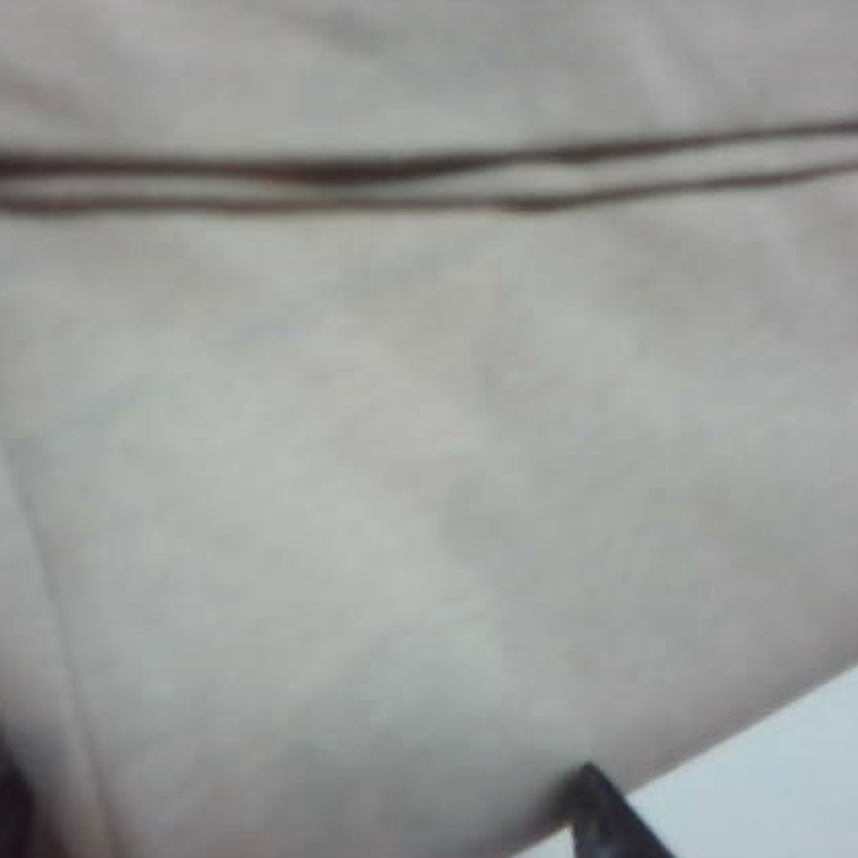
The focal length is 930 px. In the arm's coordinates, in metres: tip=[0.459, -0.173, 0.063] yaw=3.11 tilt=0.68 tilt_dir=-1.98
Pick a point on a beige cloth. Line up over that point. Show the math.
Beige cloth: pixel (400, 375)
Where the gripper would land: (289, 785)
Gap right in the picture ≈ 0.014 m
Gap up in the picture ≈ 0.046 m
Picture right, in the arm's axes = (cos(yaw), sin(yaw)) = (cos(3.11), sin(3.11)) = (-1.000, 0.032)
Picture up, in the arm's axes = (-sin(yaw), cos(yaw)) = (-0.032, -1.000)
Move = gap right * picture right + gap up * picture up = 0.014 * (-1.000, 0.032) + 0.046 * (-0.032, -1.000) = (-0.015, -0.046) m
New position = tip + move = (0.459, -0.173) + (-0.015, -0.046) = (0.444, -0.219) m
Length of the move = sqrt((-0.015)^2 + (-0.046)^2) = 0.048 m
Already lined up (within 0.02 m)? 0.048 >= 0.02, so no
